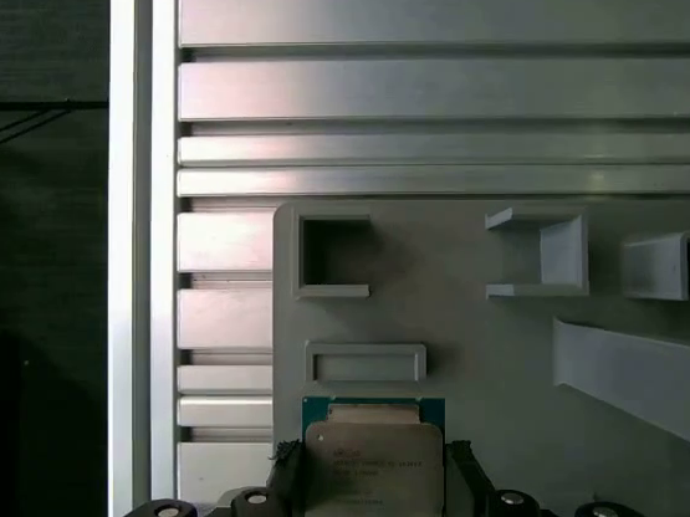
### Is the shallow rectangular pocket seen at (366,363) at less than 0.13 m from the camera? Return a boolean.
False

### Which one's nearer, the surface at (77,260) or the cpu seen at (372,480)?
The cpu seen at (372,480)

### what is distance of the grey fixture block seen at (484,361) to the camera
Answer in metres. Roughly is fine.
0.25 m

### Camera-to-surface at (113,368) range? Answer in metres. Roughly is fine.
0.26 m

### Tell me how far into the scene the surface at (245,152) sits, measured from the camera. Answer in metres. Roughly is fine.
0.26 m

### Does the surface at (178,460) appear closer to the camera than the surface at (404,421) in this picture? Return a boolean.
False

